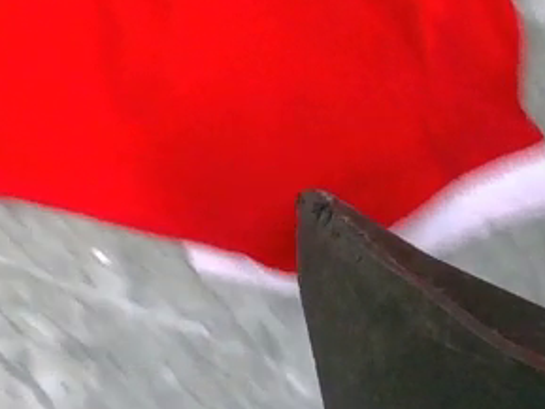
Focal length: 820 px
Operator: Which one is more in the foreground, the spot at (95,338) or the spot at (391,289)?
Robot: the spot at (391,289)
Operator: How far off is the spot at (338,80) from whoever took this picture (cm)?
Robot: approximately 27.4 centimetres
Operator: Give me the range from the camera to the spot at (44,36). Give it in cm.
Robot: approximately 25.1 centimetres
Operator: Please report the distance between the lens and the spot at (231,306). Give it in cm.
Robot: approximately 30.3 centimetres
